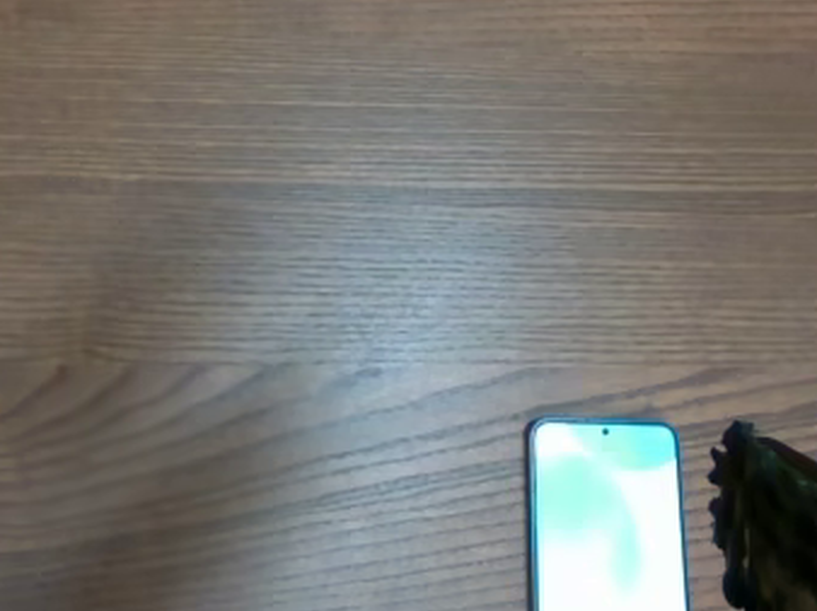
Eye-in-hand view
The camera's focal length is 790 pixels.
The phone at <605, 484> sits 32.5 cm from the gripper's fingertips.
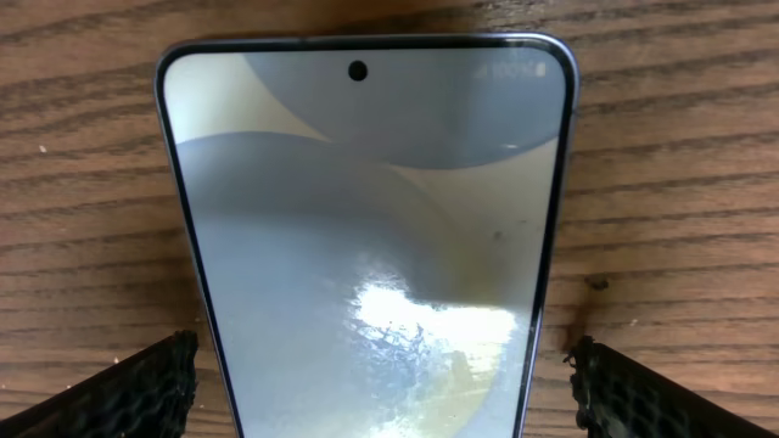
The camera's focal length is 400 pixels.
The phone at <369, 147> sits 5.2 cm from the gripper's fingertips.
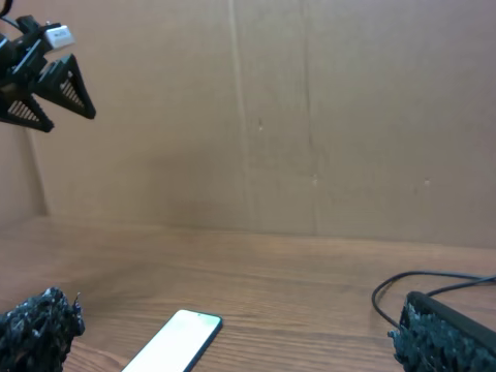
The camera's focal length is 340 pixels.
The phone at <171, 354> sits 36.3 cm from the gripper's fingertips.
